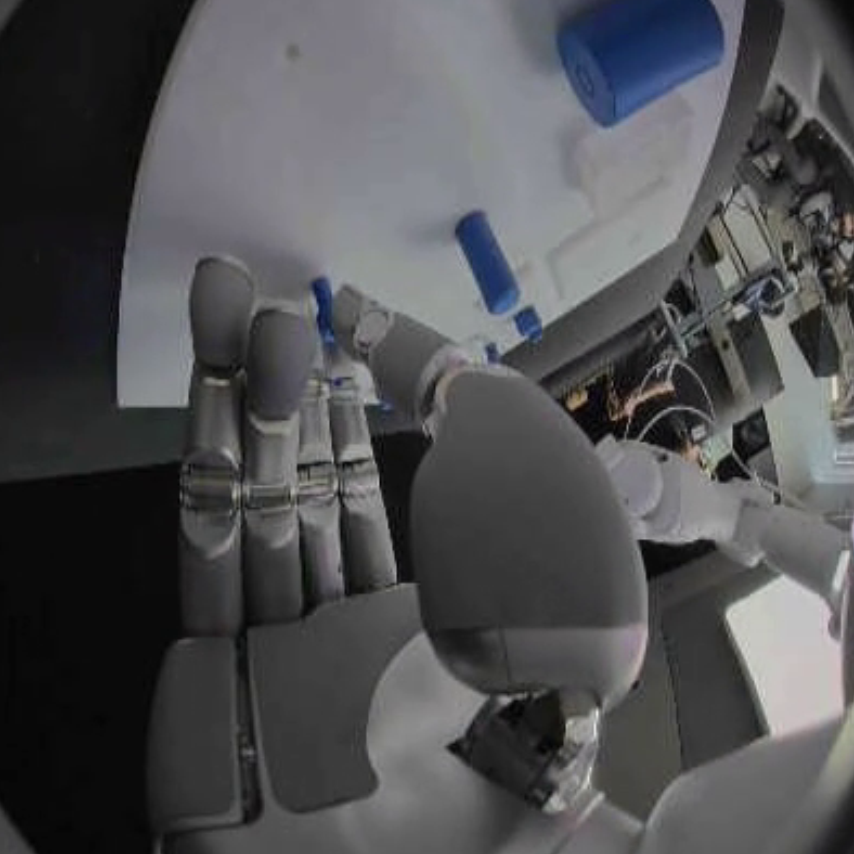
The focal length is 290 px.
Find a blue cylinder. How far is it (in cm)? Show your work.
Location: (484, 256)
Edges: (467, 215), (507, 308)
Size in the image = √((507 − 467)² + (308 − 215)²) = 101 px
Actual size ≈ 4.1 cm
Distance = focal length × actual size / size in the image = 290 × 4.1 / 101 = 11.8 cm
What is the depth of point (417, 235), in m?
0.14
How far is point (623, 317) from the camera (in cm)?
47.3
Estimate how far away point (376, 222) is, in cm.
12.1
